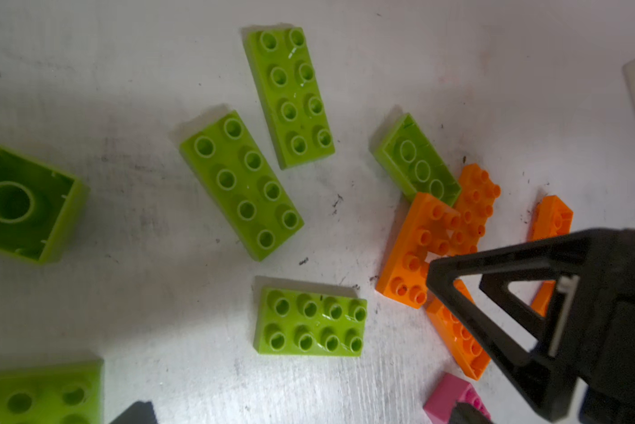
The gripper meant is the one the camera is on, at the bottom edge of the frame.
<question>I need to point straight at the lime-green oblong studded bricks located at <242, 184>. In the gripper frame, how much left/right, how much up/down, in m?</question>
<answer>In the tool frame, pointing the fingers straight at the lime-green oblong studded bricks located at <242, 184> calls for a shift of 0.029 m to the left and 0.048 m up.</answer>
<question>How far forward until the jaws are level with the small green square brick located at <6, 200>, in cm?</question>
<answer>The small green square brick located at <6, 200> is 3.6 cm ahead.</answer>
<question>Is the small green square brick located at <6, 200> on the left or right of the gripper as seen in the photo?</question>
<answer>The answer is left.</answer>
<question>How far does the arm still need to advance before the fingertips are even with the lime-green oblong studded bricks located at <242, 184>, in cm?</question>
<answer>About 8.0 cm.</answer>
